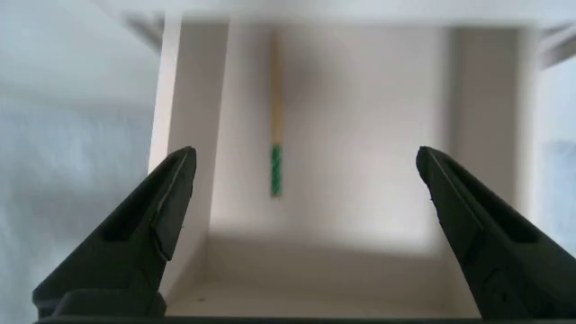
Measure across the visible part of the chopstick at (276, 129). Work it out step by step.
Real size ≈ 23.9 cm
Edges: (276, 31), (277, 196)
Apparent size = √((277 − 276)² + (196 − 31)²) = 165 px
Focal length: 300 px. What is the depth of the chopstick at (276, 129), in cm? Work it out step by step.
Distance = focal length × real size / apparent size = 300 × 23.9 / 165 = 43.5 cm
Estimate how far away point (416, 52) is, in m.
0.404
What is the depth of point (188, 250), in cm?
36.0
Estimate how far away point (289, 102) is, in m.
0.430
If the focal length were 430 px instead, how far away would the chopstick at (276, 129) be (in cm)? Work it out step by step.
Distance = focal length × real size / apparent size = 430 × 23.9 / 165 = 62.3 cm
